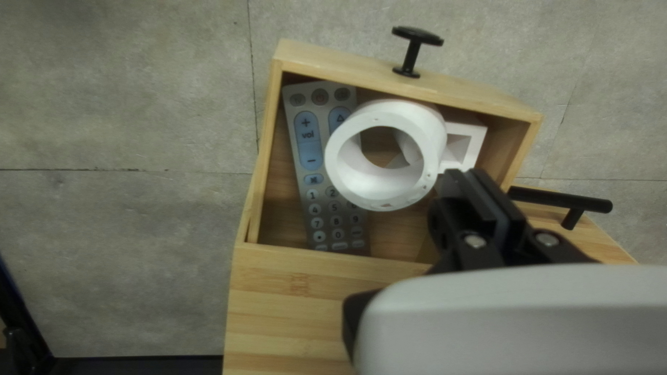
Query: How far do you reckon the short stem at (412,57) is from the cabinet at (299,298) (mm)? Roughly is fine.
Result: In the real scene, the short stem at (412,57) and the cabinet at (299,298) are separated by 176 millimeters, point to point.
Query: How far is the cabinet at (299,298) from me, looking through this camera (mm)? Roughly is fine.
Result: The estimated depth of the cabinet at (299,298) from the camera is 266 millimeters.
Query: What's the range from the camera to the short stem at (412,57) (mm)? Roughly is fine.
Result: The short stem at (412,57) has a depth from the camera of 219 millimeters.
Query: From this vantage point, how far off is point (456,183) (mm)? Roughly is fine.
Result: From where the picture was taken, point (456,183) is about 140 millimeters away.
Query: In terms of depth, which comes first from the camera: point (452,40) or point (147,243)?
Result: Point (452,40) and point (147,243) differ in depth, and the closer of them is point (452,40).
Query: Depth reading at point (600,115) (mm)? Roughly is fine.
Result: Point (600,115) sits 370 millimeters from the camera.
